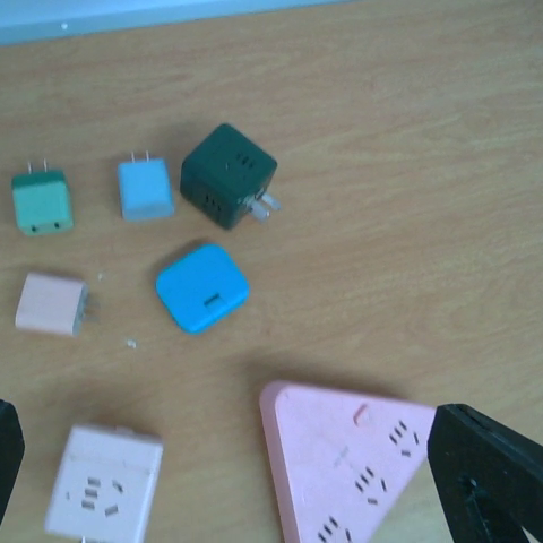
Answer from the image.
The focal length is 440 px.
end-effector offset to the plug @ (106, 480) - left 7.2 cm; down 15.9 cm; forward 11.1 cm
